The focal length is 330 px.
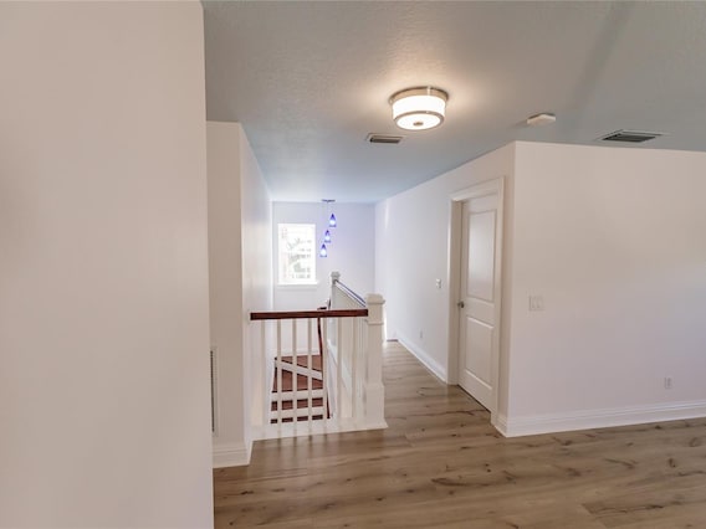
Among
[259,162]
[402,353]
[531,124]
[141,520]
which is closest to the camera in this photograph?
[141,520]

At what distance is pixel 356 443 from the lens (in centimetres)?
260

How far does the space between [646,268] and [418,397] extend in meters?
2.41

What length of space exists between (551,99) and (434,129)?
72cm

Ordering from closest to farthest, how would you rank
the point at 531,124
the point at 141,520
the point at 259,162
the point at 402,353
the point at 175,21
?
the point at 141,520, the point at 175,21, the point at 531,124, the point at 259,162, the point at 402,353

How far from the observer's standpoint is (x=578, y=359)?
2.78 m

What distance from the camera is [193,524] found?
116 cm

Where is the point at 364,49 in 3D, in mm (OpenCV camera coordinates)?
(49, -891, 1363)

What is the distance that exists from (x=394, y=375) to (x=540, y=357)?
1.81 meters

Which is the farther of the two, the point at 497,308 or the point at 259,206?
the point at 259,206

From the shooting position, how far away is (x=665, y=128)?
90.2 inches

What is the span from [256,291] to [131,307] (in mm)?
2470

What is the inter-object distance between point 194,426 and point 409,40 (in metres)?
1.65

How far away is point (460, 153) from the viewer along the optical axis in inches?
116

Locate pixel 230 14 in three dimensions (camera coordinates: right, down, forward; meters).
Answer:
(-0.44, -0.89, 1.18)

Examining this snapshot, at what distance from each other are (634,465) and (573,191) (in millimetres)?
2080

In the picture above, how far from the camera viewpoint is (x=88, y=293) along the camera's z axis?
25.9 inches

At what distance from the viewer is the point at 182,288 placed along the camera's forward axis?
1050 mm

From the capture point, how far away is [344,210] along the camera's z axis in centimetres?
689

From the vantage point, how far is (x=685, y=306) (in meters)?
2.95

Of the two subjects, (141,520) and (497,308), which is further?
(497,308)

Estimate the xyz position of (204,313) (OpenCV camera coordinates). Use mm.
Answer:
(-555, 184, 1239)

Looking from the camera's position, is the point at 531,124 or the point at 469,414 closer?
the point at 531,124
